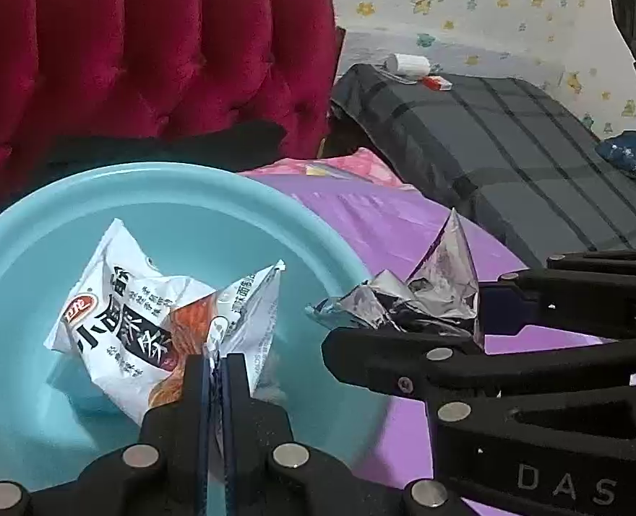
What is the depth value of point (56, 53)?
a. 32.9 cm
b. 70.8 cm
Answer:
b
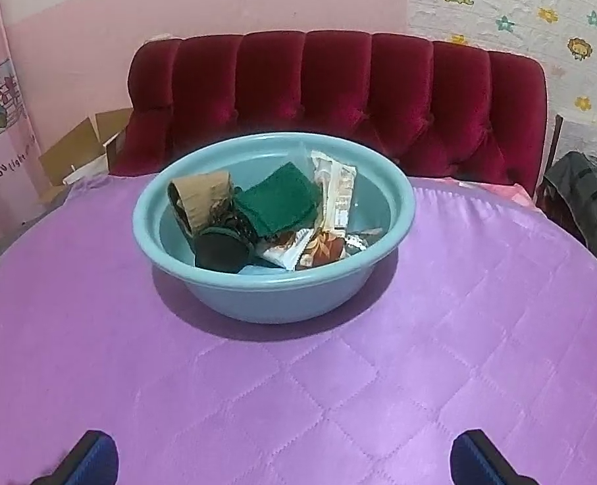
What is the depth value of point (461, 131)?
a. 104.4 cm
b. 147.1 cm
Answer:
a
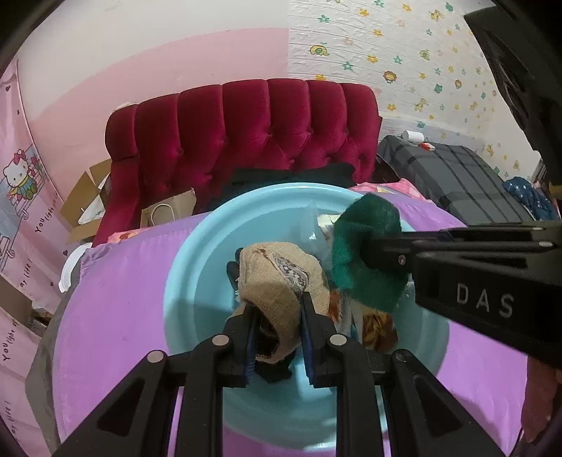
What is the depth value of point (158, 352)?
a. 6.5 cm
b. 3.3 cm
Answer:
a
